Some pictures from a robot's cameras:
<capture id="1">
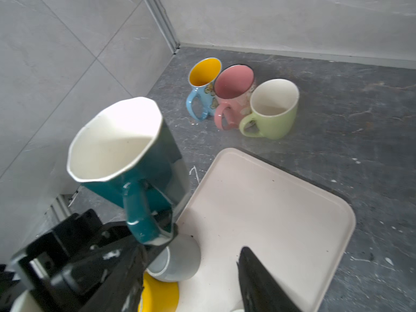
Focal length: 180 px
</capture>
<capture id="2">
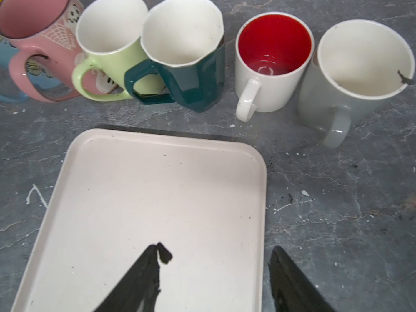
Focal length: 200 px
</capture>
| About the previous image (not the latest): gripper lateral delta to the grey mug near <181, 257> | 1.3 centimeters left. |
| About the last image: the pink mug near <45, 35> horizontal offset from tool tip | 17.0 centimeters left. |
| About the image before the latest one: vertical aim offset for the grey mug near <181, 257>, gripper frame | 21.2 centimeters down. |
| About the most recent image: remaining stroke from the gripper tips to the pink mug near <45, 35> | 16.8 centimeters. |
